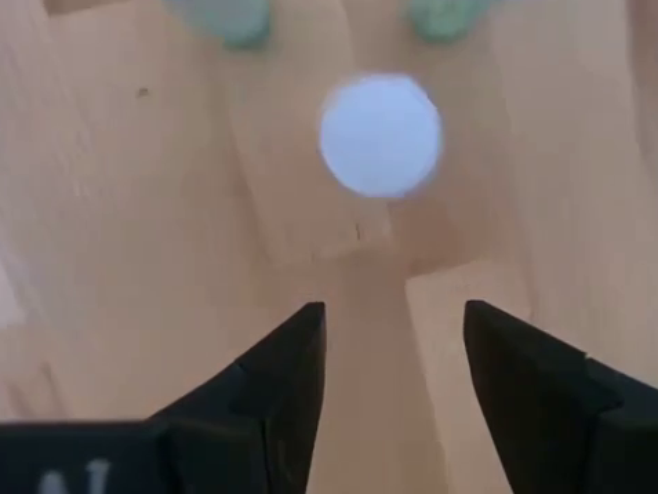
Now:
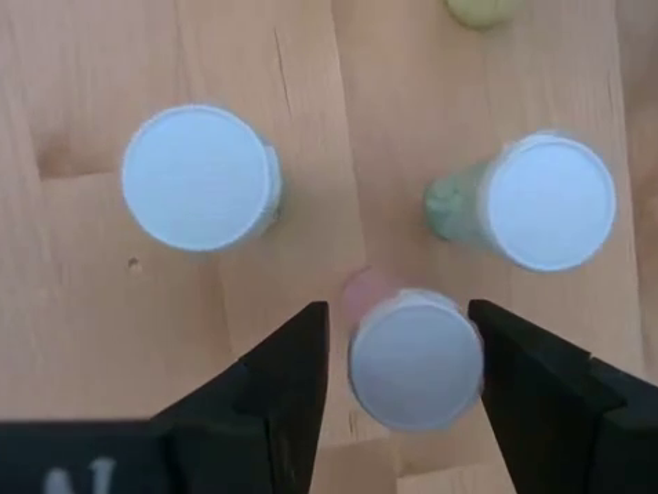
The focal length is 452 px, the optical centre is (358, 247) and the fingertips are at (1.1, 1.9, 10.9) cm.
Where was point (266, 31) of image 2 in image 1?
out of view
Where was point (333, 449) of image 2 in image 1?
[342, 257]
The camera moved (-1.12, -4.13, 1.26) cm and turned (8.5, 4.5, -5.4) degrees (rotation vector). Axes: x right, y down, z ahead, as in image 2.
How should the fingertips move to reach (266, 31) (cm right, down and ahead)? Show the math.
Match in image 1: out of view, so can't triangulate
Depth by eye ≈ 13.6 cm
Right of the camera = (x - centre x) * depth / focal length = (266 - 358) * 13.6 / 452 = -2.8 cm
Down from the camera = (y - centre y) * depth / focal length = (31 - 247) * 13.6 / 452 = -6.5 cm
Offset = (right, down, depth) - fingertips = (-2.8, -6.5, 13.6) - (1.1, 1.9, 10.9) = (-3.9, -8.4, 2.7) cm
Between the fingers? no
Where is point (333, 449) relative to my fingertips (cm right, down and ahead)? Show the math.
Match in image 1: (342, 257)
Lens distortion: small
With the camera's turn undone = (342, 257) rotated by (-8.5, -4.5, 5.4) degrees = (302, 322)
Disparity in y = 322 - 449 = -127 px
Pixels from centre = 322 - 247 = 75 px
Depth = (focal length * move down - pixels from centre * move ahead) / disparity = (452 * (-4.13) - 75 * 1.26) / (-127) = (-1866.76 - 94.5) / (-127) = -1961.26 / (-127) = 15.4 cm
Right of the camera = (x - centre x) * depth / focal length = (333 - 358) * 15.4 / 452 = -0.9 cm
Down from the camera = (y - centre y) * depth / focal length = (449 - 247) * 15.4 / 452 = 6.9 cm
Offset = (right, down, depth) - fingertips = (-0.9, 6.9, 15.4) - (1.1, 1.9, 10.9) = (-2.0, 5.0, 4.5) cm
Between the fingers? no
